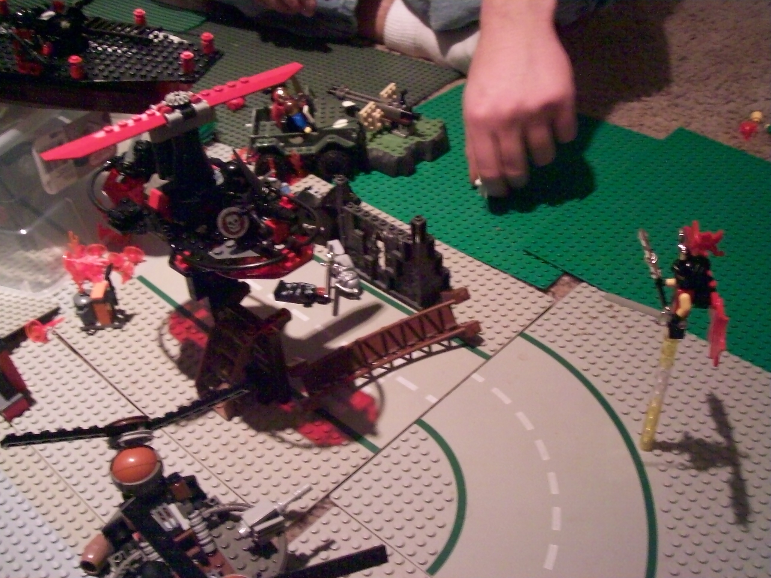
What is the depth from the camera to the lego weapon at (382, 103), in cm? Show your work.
Edges: (327, 91), (419, 118)
Physical size across the view ≈ 8.7 cm
Apparent size = sqrt((419 - 327)^2 + (118 - 91)^2) = 96 px
Focal length ≈ 800 px
Distance from the camera = focal length * physical size / apparent size = 800 * 8.7 / 96 = 72.5 cm
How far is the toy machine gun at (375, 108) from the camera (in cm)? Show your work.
Edges: (327, 91), (419, 118)
Physical size across the view ≈ 8.7 cm
Apparent size = sqrt((419 - 327)^2 + (118 - 91)^2) = 96 px
Distance from the camera = focal length * physical size / apparent size = 800 * 8.7 / 96 = 72.5 cm
